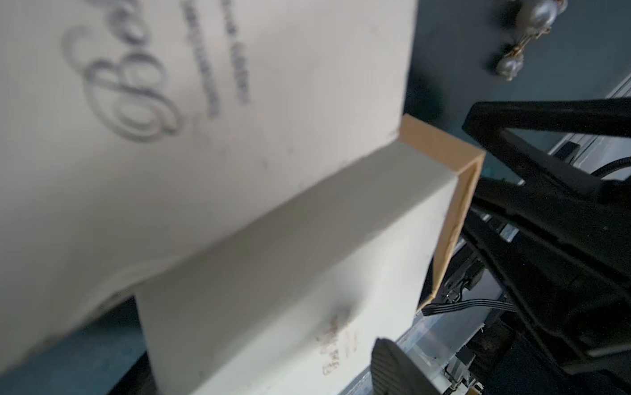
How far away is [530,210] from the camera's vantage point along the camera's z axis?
0.114 metres

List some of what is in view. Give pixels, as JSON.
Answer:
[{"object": "box", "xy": [268, 299]}]

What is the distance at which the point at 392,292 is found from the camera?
0.346 feet

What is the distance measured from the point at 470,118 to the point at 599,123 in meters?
0.043

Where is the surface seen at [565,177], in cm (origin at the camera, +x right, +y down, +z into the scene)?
(10.2, -0.8, 13.9)

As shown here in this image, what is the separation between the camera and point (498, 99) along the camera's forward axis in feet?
0.532

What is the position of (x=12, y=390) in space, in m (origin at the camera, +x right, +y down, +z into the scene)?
(-0.084, 0.050, 0.074)

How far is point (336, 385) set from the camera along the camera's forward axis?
12.3cm

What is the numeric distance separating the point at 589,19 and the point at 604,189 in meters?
0.106

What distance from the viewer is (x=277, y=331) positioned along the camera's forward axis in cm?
7.0

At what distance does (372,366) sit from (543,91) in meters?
0.183

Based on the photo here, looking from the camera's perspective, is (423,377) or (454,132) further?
(454,132)

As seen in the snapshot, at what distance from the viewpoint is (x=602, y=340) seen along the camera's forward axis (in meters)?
0.112

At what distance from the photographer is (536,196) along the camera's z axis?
115 mm

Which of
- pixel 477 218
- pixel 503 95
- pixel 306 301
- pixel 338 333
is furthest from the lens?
pixel 503 95

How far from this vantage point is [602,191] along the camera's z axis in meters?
0.133

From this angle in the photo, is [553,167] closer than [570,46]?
Yes
